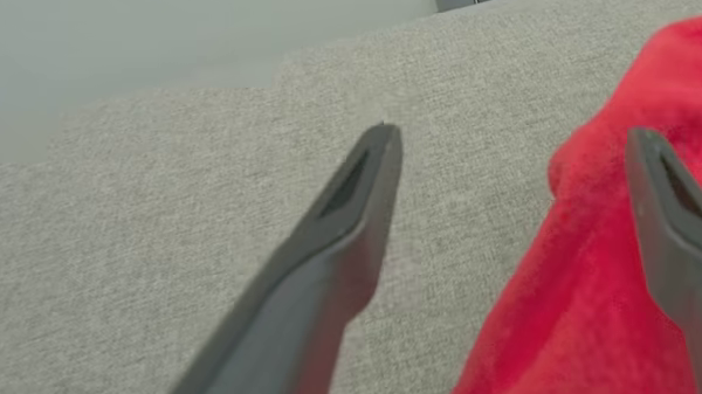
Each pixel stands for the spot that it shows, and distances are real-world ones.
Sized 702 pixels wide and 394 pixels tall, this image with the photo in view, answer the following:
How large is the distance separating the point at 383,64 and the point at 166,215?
0.107m

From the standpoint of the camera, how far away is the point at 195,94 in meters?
0.290

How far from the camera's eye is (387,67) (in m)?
0.258

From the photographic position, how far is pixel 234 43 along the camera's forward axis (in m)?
0.608

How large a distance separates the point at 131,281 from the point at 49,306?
27 mm

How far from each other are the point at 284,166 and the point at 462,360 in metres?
0.104

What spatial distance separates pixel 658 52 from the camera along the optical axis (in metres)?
0.117

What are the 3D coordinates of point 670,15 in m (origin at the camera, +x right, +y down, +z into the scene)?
(0.140, -0.080, 0.223)

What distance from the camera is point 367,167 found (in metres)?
0.093

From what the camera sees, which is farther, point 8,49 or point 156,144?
point 8,49

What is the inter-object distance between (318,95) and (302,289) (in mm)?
186

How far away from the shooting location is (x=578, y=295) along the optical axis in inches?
4.46

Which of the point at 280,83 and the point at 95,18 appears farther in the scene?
the point at 95,18

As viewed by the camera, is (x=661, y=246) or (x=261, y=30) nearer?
(x=661, y=246)

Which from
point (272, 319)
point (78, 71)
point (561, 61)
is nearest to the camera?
point (272, 319)

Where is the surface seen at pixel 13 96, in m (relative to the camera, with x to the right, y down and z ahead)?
(-0.329, -0.104, 0.644)

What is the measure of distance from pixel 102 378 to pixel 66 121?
159mm

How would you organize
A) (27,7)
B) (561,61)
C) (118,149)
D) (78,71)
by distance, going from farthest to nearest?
(78,71)
(27,7)
(118,149)
(561,61)

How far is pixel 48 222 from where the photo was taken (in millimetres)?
247

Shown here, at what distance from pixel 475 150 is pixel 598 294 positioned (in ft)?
0.314

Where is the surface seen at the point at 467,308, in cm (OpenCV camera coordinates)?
(3.3, 3.1, 16.4)

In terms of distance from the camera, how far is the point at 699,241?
70mm

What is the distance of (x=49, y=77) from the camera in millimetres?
629
